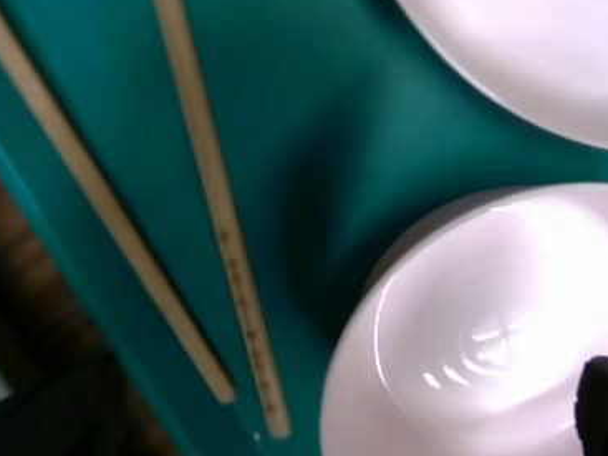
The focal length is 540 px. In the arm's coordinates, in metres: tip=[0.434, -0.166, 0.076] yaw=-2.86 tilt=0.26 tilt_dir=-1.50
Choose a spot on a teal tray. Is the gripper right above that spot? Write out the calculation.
Teal tray: at (320, 88)
Going straight down, the gripper lands at: (338, 249)
Gap right in the picture ≈ -0.006 m
Gap up in the picture ≈ 0.049 m
Picture right, in the arm's axes = (cos(yaw), sin(yaw)) = (cos(-2.86), sin(-2.86)) = (-0.961, -0.278)
Picture up, in the arm's axes = (-sin(yaw), cos(yaw)) = (0.278, -0.961)
Move = gap right × picture right + gap up × picture up = -0.006 × (-0.961, -0.278) + 0.049 × (0.278, -0.961) = (0.019, -0.045) m
Goal = tip + move = (0.434, -0.166) + (0.019, -0.045) = (0.453, -0.211) m
Distance to move = √(0.019² + (-0.045)²) = 0.049 m
Lined up (within 0.02 m)? 0.049 ≥ 0.02, so no
